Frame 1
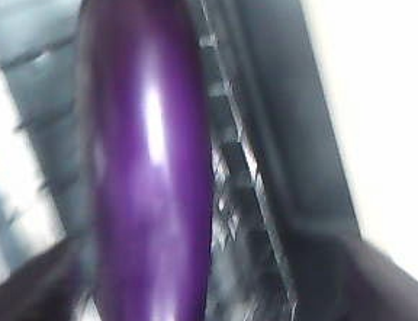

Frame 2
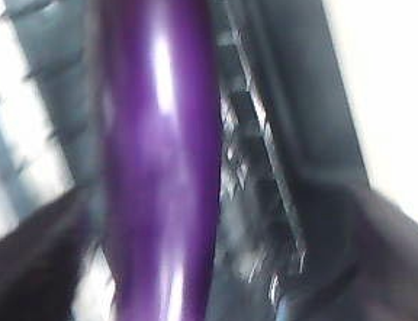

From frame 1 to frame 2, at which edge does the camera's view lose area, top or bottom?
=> top
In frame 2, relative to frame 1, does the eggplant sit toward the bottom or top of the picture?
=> top
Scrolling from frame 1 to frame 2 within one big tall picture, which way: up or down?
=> down
